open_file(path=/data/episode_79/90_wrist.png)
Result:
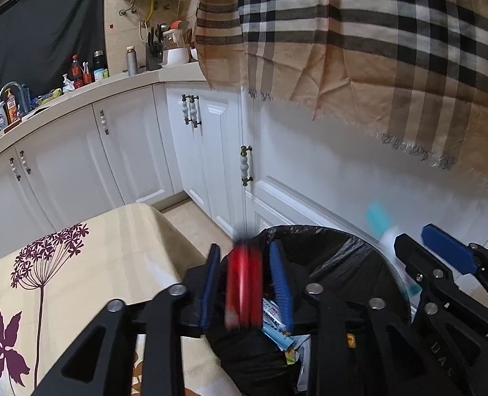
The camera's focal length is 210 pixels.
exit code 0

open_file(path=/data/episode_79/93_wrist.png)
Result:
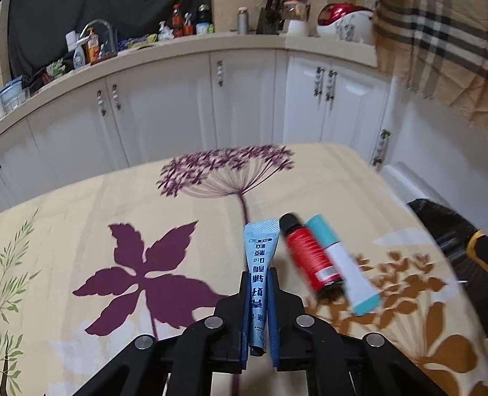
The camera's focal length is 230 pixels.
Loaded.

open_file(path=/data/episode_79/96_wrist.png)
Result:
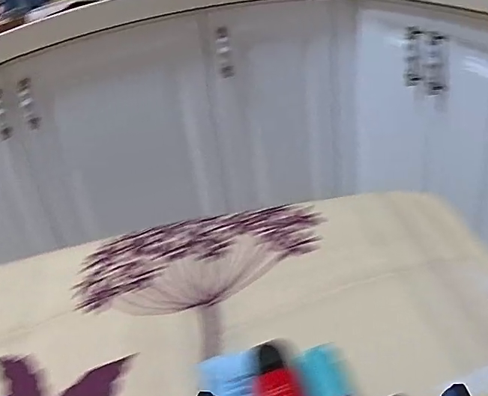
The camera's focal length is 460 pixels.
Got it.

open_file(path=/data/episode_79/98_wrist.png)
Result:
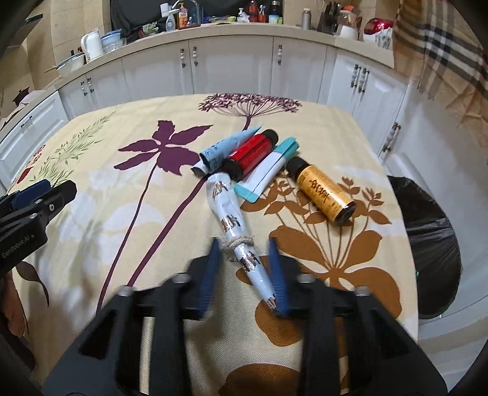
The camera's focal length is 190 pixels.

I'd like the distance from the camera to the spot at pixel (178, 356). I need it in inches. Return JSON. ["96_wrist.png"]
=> {"answer_in": 9.0}
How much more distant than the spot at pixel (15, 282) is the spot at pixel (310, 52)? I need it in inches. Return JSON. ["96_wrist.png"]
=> {"answer_in": 28.3}
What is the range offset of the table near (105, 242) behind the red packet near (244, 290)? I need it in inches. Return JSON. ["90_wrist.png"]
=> {"answer_in": 4.6}
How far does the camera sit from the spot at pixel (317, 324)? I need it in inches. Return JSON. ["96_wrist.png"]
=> {"answer_in": 9.1}
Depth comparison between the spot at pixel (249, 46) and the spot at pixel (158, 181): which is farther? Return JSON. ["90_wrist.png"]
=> {"answer": "spot at pixel (158, 181)"}
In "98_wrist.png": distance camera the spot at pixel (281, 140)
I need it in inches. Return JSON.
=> {"answer_in": 8.3}
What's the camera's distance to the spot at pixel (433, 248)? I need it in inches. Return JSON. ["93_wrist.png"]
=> {"answer_in": 6.3}
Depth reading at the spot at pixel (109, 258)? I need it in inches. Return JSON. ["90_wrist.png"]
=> {"answer_in": 7.5}
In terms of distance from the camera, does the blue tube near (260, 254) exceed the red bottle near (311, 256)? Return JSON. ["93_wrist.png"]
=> {"answer": false}
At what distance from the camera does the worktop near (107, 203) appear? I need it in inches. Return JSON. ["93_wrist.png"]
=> {"answer_in": 9.2}
